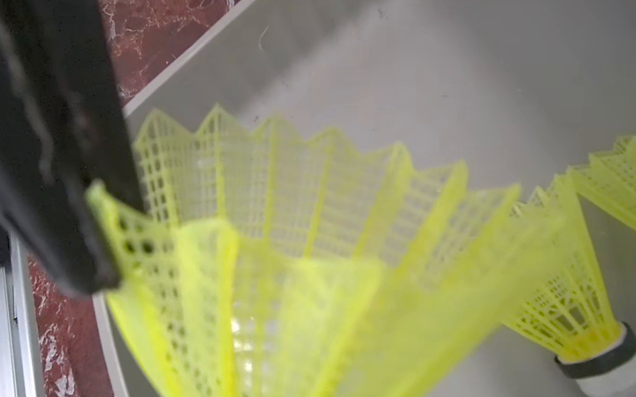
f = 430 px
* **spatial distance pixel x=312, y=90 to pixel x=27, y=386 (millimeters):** 278
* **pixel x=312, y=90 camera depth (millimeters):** 286
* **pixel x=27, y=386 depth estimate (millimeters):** 272
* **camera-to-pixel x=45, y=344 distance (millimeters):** 283
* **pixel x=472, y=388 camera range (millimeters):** 203
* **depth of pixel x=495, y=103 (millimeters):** 248
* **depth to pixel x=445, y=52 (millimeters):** 267
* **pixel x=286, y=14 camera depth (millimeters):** 262
